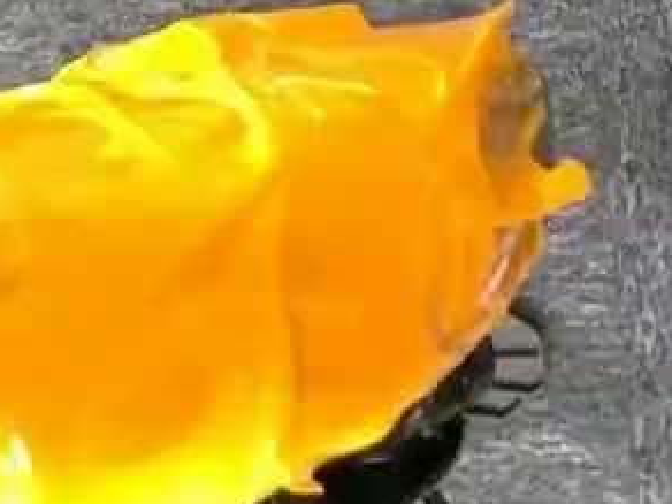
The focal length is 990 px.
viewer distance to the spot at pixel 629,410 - 0.716 m
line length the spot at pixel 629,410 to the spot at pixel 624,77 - 0.229 m
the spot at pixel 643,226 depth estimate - 0.666 m
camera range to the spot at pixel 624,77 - 0.635 m
